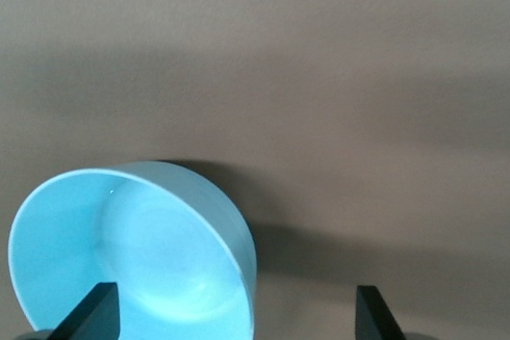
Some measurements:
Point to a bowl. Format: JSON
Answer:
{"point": [142, 282]}
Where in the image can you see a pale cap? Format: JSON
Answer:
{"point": null}
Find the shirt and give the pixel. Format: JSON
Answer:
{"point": null}
